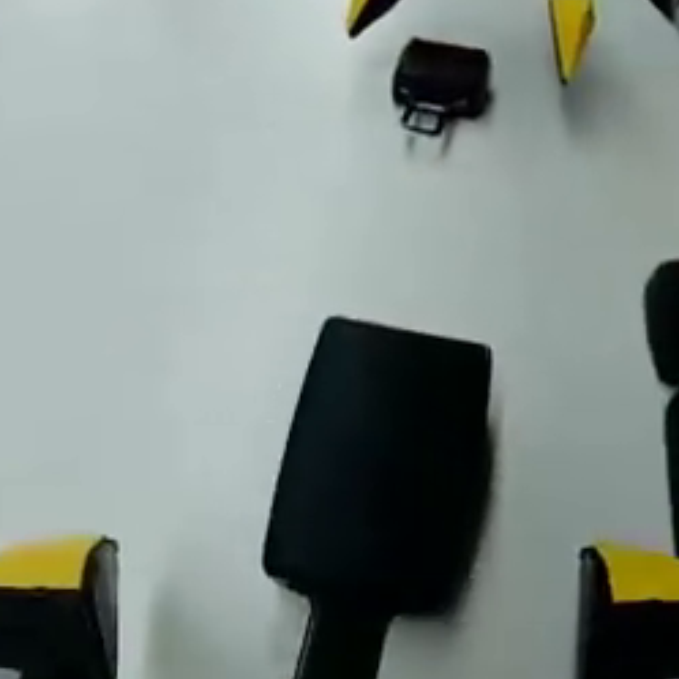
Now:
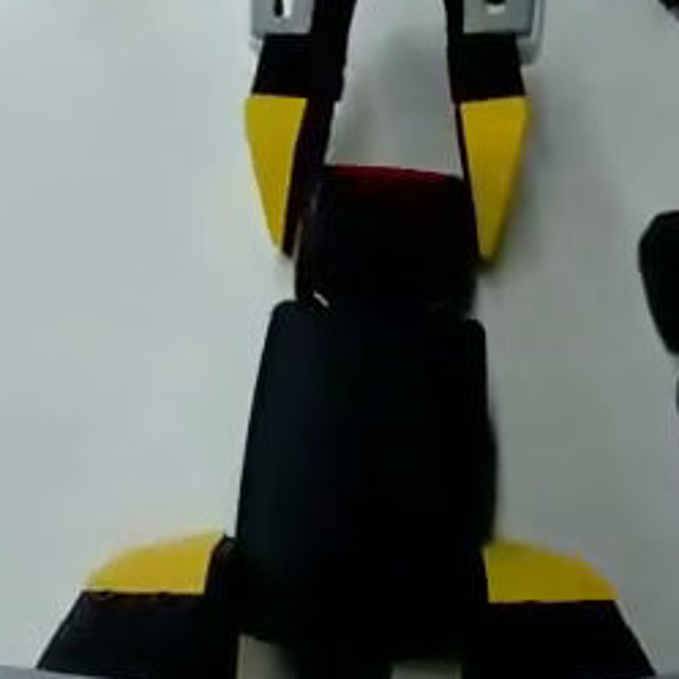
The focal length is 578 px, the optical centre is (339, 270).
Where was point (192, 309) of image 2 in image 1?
[248, 311]
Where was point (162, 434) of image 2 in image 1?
[214, 415]
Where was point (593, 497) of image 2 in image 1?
[580, 502]
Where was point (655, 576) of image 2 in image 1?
hidden
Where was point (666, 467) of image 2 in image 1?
[650, 484]
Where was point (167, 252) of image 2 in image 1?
[229, 260]
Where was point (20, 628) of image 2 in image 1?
hidden
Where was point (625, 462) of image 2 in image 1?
[613, 475]
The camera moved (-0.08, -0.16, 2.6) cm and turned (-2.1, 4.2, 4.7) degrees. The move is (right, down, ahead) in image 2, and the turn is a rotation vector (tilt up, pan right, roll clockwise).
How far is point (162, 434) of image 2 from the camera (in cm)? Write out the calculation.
In image 1: (214, 415)
Lens distortion: too large to triangulate
Depth by eye ~ 14.3 cm
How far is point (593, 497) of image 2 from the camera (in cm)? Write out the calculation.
In image 1: (580, 502)
Lens distortion: too large to triangulate
Depth by eye ~ 12.9 cm
